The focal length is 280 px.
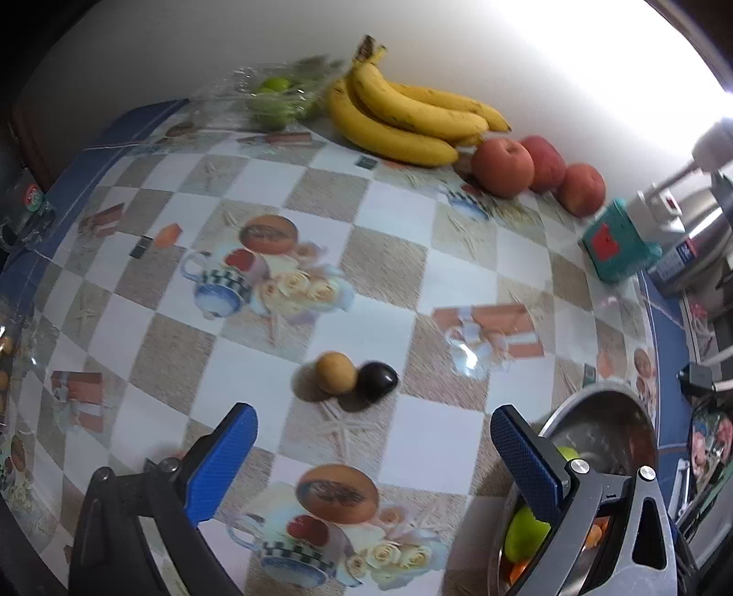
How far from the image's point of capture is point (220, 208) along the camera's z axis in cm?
21.9

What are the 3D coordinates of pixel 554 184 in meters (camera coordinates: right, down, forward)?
(0.236, -0.179, 0.275)

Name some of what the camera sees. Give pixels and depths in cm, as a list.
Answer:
- counter (458,257): 23.1 cm
- dark plum-like fruit (377,382): 16.5 cm
- tan round fruit (336,378): 16.1 cm

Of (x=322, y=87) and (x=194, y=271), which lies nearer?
(x=194, y=271)

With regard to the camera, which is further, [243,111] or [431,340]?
[243,111]

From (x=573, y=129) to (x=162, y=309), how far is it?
544mm

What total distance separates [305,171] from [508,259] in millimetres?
216

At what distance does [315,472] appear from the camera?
15.7 cm

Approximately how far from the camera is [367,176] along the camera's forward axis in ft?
0.828

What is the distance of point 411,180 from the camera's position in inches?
10.20

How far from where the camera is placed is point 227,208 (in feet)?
0.722

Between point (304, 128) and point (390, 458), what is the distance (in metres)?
0.364

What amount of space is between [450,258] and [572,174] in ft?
0.822

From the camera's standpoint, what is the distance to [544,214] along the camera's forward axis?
0.283m

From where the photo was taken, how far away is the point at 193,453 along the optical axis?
0.228 feet

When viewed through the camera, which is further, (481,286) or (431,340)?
(481,286)

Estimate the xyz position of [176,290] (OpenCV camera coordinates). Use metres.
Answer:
(-0.157, -0.026, 0.186)

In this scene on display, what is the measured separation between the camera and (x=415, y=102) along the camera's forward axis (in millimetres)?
225
